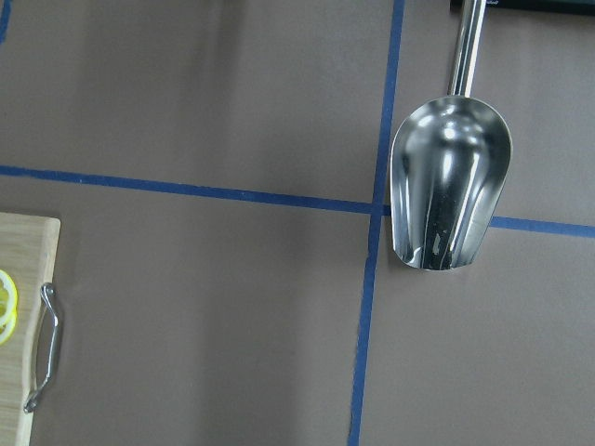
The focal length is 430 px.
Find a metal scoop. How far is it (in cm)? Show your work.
Pixel: (451, 152)
Edges: (404, 121), (511, 149)
Size in pixels = √((511 − 404)² + (149 − 121)²) = 111 px
Real size ≈ 8.9 cm
Depth = focal length × real size / size in pixels = 430 × 8.9 / 111 = 34.5 cm
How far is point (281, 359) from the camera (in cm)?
39.3
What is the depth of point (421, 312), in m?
0.39
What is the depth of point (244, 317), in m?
0.40
